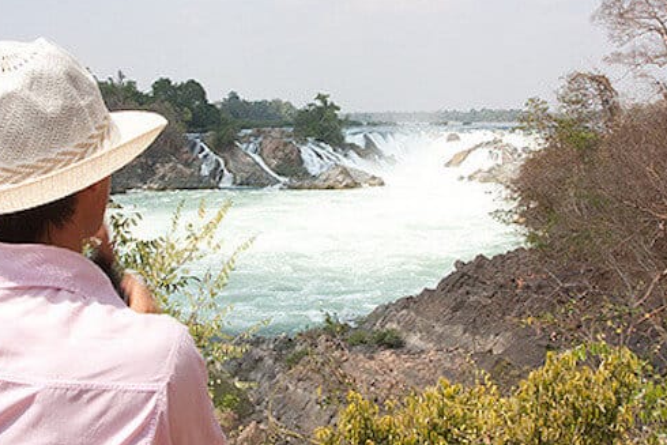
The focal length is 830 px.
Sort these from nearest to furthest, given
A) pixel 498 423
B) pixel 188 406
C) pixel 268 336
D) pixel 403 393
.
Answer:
pixel 188 406, pixel 498 423, pixel 403 393, pixel 268 336

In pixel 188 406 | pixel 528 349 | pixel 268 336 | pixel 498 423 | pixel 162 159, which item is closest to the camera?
pixel 188 406

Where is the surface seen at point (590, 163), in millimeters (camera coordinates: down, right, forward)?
(-783, 3426, 11186)

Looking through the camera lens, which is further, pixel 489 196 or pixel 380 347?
pixel 489 196

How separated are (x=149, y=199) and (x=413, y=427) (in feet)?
69.8

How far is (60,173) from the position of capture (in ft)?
2.69

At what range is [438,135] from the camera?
2829cm

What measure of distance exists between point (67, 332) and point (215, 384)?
239 centimetres

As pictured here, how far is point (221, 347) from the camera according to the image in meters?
2.68

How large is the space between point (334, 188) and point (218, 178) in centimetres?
402

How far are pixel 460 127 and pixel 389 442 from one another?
95.3ft

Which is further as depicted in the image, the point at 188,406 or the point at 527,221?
the point at 527,221

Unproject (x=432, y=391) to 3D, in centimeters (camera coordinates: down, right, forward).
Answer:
(47, 27, 233)

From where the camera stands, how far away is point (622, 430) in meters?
2.11

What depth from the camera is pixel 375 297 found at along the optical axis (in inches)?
483

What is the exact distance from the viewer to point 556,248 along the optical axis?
10540 mm

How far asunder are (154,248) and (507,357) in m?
5.92

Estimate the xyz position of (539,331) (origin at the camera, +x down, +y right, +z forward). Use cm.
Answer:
(108, 204, 834)

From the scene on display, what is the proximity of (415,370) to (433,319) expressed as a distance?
1513mm

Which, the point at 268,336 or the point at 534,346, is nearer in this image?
the point at 534,346

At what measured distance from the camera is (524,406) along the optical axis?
212 cm

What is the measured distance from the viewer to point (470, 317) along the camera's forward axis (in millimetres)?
9883

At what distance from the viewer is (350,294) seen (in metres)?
12.4
